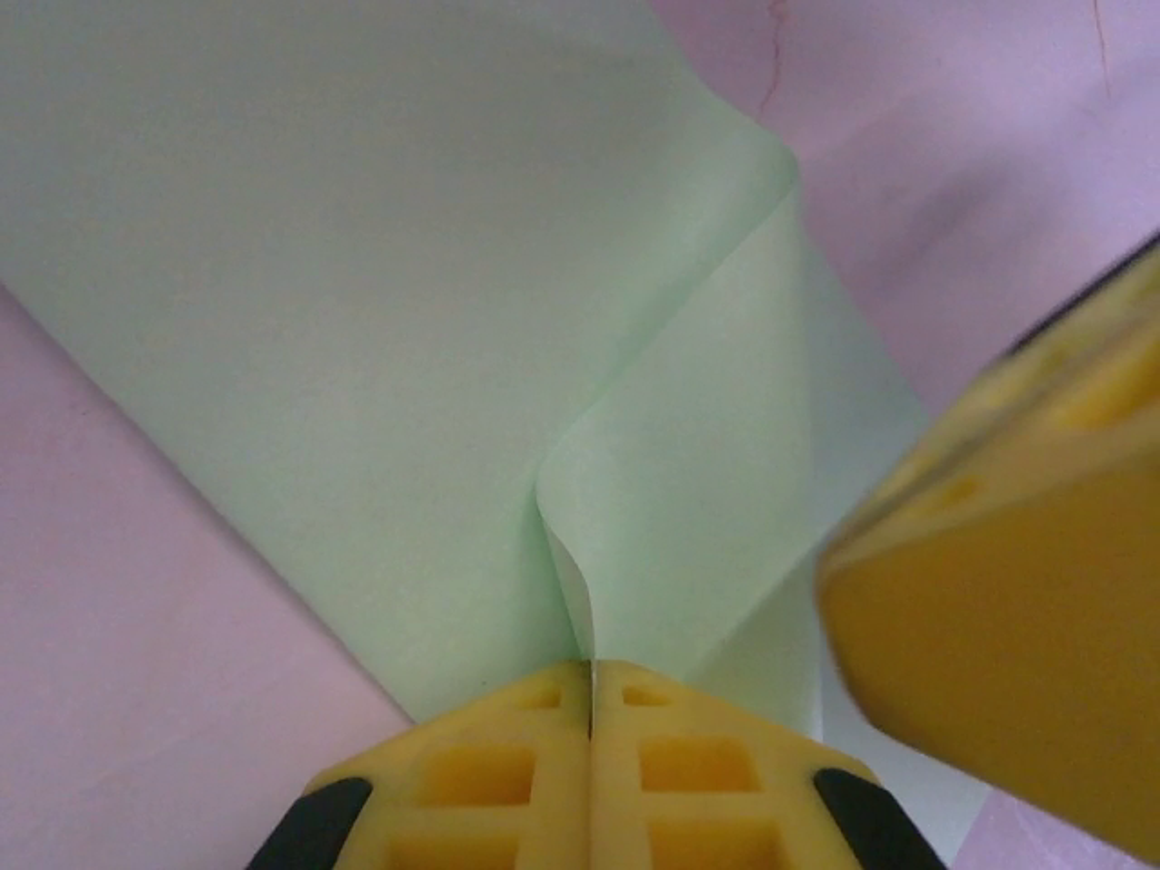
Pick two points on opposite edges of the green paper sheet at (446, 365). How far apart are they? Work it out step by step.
Real span ~ 12.3 cm
Edge pixels: (82, 365), (890, 365)
Apparent span = 890 - 82 = 808 px
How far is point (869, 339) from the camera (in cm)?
12.9
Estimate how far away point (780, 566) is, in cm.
11.3
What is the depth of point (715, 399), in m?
0.112
